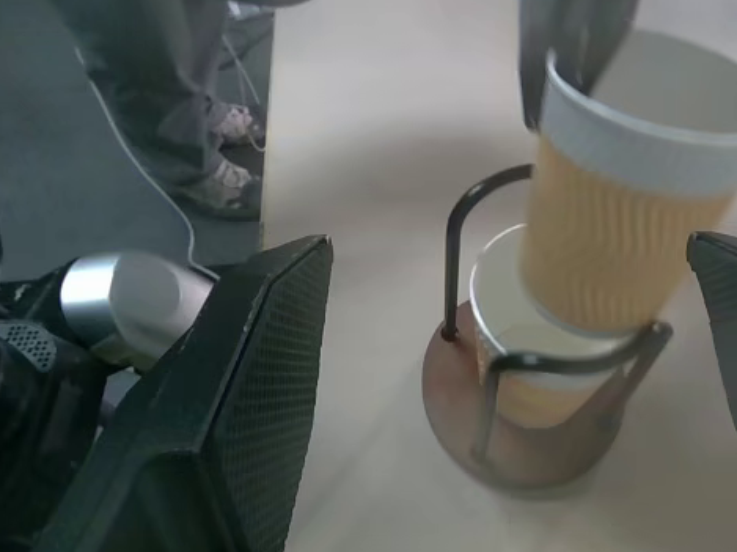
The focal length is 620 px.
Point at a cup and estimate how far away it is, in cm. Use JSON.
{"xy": [646, 158], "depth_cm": 15.5}
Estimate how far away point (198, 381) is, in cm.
6.3
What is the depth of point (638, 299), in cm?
19.7
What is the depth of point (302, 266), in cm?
8.8
